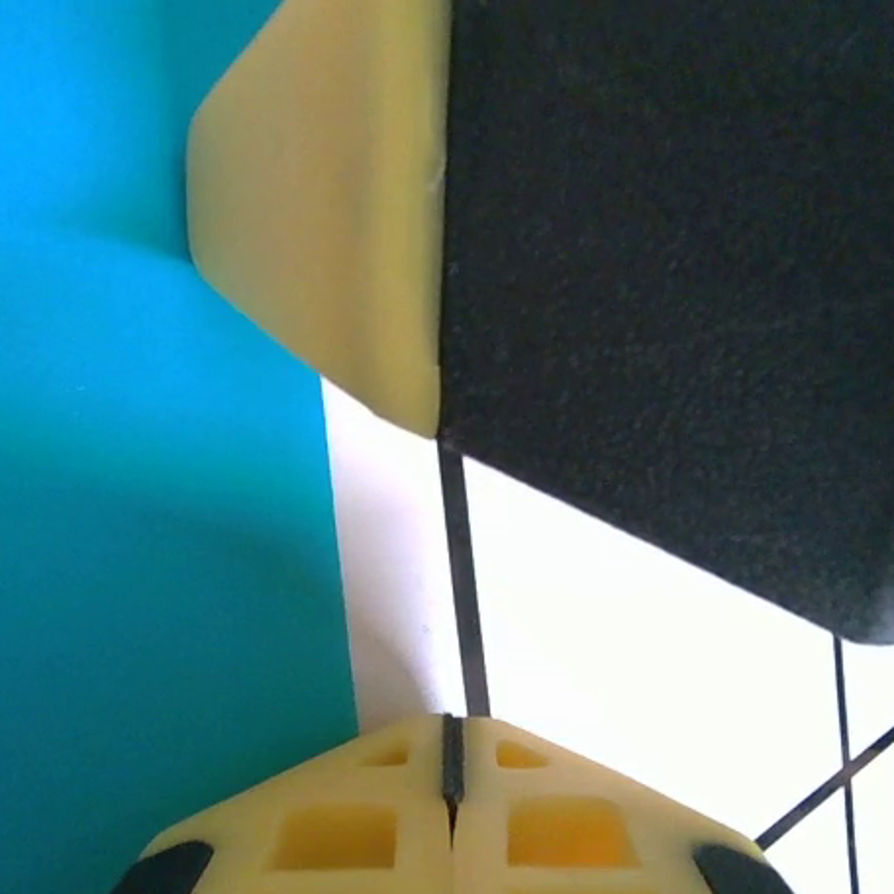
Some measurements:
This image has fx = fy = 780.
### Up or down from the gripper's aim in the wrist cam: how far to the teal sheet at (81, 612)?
1.2 inches up

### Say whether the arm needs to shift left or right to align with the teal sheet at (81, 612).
Left

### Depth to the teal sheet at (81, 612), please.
Around 2.8 inches

